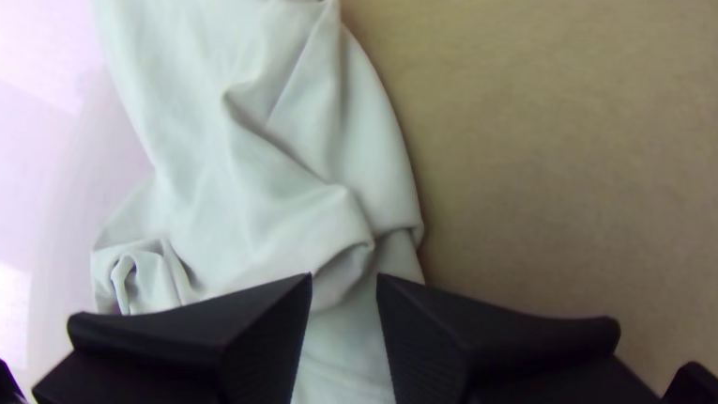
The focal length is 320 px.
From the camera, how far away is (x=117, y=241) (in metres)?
0.256

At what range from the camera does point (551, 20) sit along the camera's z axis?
0.128m

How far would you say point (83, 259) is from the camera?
40.3cm

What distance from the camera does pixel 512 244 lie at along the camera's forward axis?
0.380ft

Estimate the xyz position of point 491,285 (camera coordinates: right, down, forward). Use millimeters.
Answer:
(52, 32, 116)

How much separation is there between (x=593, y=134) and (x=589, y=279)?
0.189 ft

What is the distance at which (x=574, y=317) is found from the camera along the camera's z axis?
0.091m

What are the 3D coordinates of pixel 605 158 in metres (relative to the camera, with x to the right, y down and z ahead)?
(0.098, -0.017, 0.100)

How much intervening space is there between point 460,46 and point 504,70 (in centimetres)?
3.4

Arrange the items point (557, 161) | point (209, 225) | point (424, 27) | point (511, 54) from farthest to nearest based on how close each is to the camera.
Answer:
point (209, 225), point (424, 27), point (511, 54), point (557, 161)

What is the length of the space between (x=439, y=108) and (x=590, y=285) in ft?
0.359

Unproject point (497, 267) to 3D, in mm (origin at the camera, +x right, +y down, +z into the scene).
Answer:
(55, 26, 117)

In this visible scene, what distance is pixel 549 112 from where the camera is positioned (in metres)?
0.120

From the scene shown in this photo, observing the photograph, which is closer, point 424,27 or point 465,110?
point 465,110

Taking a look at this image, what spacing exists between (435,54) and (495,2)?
5.3cm

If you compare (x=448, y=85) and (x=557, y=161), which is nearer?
(x=557, y=161)

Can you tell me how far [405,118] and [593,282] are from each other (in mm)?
122

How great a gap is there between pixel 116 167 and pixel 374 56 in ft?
1.796

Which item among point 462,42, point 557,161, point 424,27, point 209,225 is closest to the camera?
point 557,161

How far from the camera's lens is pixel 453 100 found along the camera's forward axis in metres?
0.153

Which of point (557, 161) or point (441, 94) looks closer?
point (557, 161)

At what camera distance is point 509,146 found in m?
0.129

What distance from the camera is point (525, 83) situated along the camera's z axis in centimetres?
13.1
